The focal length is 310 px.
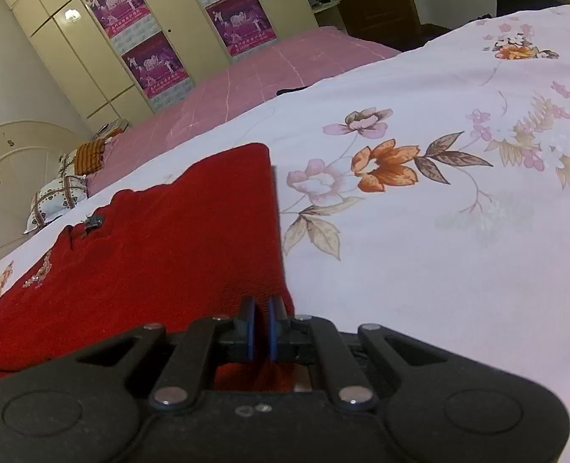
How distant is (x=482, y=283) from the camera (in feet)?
0.40

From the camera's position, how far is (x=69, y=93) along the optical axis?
1967 millimetres

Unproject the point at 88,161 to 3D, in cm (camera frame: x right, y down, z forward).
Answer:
(-117.4, -42.7, 158.2)

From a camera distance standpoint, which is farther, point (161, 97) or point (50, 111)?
point (161, 97)

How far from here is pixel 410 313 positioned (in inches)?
5.11

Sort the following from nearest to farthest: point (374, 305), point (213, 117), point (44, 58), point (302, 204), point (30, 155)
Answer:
point (374, 305) < point (302, 204) < point (213, 117) < point (30, 155) < point (44, 58)

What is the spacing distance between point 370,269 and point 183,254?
10.6 centimetres

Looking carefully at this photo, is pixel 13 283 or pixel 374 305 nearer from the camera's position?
pixel 374 305

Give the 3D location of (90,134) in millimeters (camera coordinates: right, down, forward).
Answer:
(-1627, -826, 2189)

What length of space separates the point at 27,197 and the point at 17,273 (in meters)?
1.46

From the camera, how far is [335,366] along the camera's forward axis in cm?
6.7

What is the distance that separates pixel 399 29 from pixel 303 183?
3.22 meters

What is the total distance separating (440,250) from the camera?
0.14 metres

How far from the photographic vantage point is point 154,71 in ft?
6.81

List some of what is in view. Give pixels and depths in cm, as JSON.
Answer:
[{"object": "floral sheet", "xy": [441, 241], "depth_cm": 14.7}, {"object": "embroidery", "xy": [40, 270], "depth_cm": 29.6}]

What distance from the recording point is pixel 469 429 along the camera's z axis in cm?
4.2

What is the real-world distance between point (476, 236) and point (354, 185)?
0.286 feet

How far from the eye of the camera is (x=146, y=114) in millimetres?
2296
